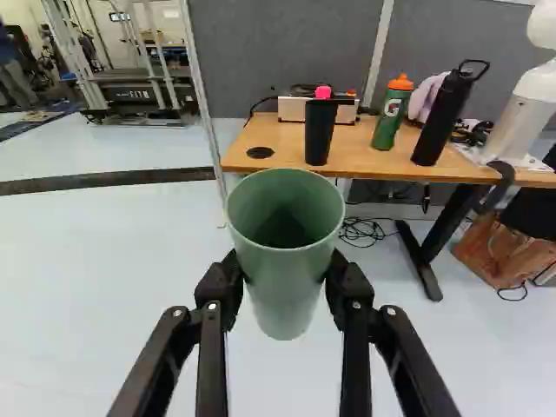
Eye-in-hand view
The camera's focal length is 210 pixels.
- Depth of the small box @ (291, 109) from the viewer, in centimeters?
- Approx. 89.8 centimeters.
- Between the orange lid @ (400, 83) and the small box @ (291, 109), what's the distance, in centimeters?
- Approx. 44.1 centimeters.
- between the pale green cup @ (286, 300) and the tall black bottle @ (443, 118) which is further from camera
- The tall black bottle.
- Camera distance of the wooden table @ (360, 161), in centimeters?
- Approx. 65.3 centimeters.
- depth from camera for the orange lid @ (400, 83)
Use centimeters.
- Approx. 59.4 centimeters.
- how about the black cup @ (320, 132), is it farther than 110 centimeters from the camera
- Nope.
